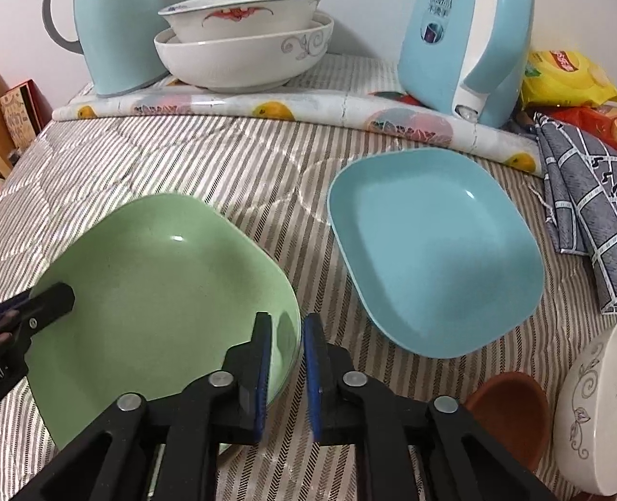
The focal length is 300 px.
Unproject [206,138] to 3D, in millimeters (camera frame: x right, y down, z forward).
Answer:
(-92, -102, 247)

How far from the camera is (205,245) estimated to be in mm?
168

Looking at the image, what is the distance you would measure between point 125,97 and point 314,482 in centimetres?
39.2

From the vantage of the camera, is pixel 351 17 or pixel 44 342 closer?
pixel 44 342

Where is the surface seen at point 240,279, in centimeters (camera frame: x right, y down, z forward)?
(-3.5, 1.5, 15.2)

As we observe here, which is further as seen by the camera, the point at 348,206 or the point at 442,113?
the point at 442,113

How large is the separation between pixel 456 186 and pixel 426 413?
0.190 metres

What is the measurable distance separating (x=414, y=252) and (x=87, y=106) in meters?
0.396

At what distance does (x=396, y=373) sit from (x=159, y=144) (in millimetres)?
274

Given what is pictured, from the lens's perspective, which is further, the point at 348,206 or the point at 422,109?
the point at 422,109

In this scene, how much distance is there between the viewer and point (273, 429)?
13.8 cm

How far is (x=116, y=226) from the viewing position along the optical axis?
156 millimetres

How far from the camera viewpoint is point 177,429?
54 mm

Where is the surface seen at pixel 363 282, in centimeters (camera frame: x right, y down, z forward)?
(3.2, 1.8, 16.7)

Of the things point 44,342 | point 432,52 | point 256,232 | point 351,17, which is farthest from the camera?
point 351,17

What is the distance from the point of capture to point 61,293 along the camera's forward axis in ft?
0.414

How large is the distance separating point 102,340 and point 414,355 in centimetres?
18.7

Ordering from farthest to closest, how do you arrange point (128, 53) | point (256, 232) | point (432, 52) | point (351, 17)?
point (351, 17) → point (128, 53) → point (432, 52) → point (256, 232)

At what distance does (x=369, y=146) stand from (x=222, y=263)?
0.165 m

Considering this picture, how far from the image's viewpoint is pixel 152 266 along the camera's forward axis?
16.5cm

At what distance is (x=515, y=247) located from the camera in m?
0.177

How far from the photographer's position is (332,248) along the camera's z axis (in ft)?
0.638

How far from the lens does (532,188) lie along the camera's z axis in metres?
0.234
